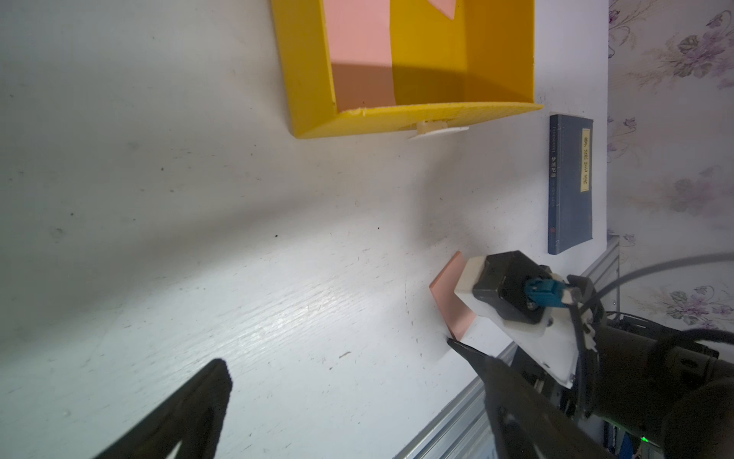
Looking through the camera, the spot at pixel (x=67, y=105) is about 10.7 cm away.
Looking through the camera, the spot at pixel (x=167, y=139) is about 12.7 cm away.
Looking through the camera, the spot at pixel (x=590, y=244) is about 49.4 cm away.
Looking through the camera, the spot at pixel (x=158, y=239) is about 12.9 cm away.
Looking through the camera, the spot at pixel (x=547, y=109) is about 35.5 cm away.
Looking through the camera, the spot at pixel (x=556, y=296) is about 17.3 cm away.
